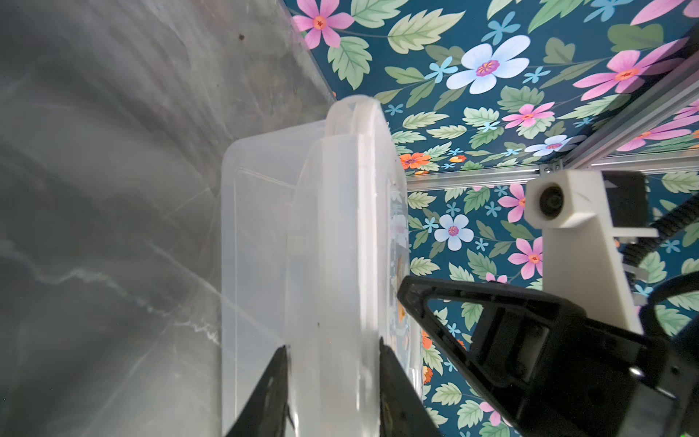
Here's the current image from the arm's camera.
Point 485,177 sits 22.9 inches from the camera.
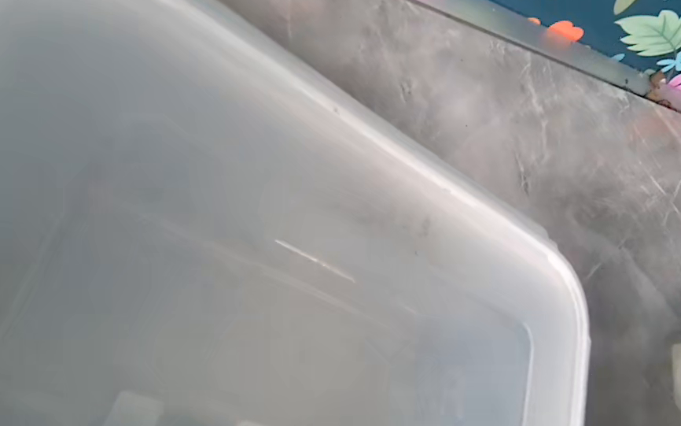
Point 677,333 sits 12.6 inches from the camera.
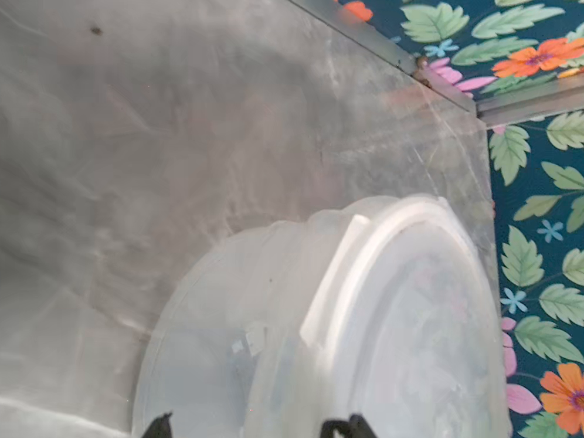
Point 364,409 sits 5.0 inches from the camera.
